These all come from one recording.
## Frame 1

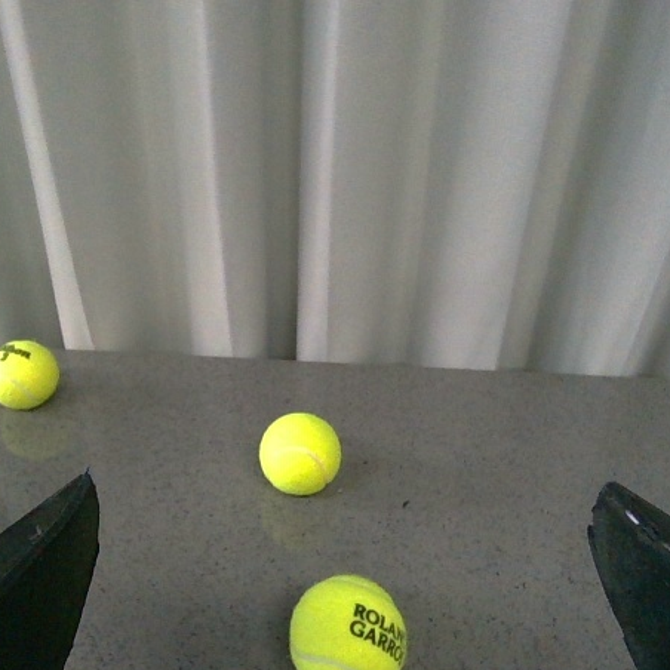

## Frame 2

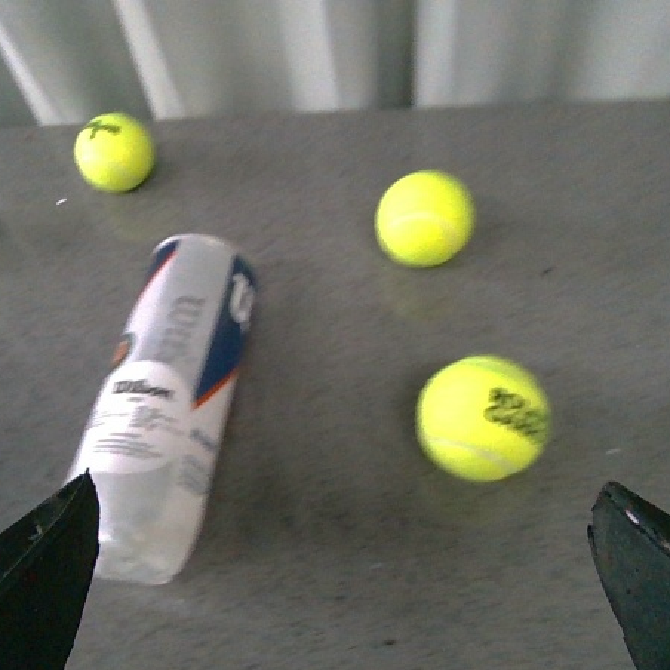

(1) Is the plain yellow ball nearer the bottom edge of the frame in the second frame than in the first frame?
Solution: no
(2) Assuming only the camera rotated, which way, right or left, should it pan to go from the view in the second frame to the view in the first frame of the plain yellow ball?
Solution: left
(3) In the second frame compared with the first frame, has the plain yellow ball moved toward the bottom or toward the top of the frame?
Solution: toward the top
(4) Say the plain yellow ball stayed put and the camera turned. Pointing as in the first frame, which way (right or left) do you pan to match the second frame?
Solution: right
